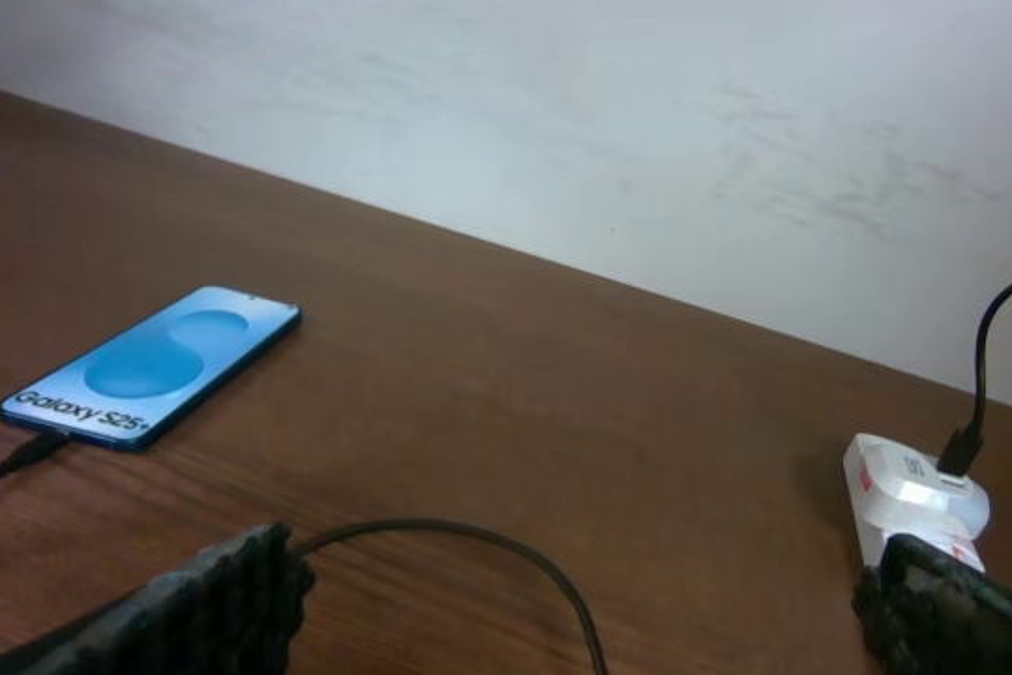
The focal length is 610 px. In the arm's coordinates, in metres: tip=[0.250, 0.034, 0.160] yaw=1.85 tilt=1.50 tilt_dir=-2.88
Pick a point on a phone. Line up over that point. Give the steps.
Phone: at (122, 392)
Going straight down, the gripper lands: below the picture
Offset right in the picture ≈ -0.222 m
Offset up in the picture ≈ 0.202 m
Picture right, in the arm's axes = (cos(yaw), sin(yaw)) = (cos(1.85), sin(1.85)) = (-0.276, 0.961)
Picture up, in the arm's axes = (-sin(yaw), cos(yaw)) = (-0.961, -0.276)
Move = offset right · picture right + offset up · picture up = -0.222 · (-0.276, 0.961) + 0.202 · (-0.961, -0.276) = (-0.133, -0.269) m
Target = tip + move = (0.250, 0.034) + (-0.133, -0.269) = (0.117, -0.235) m
Distance to move = √((-0.133)² + (-0.269)²) = 0.300 m
Already lined up (within 0.02 m)? 0.300 ≥ 0.02, so no
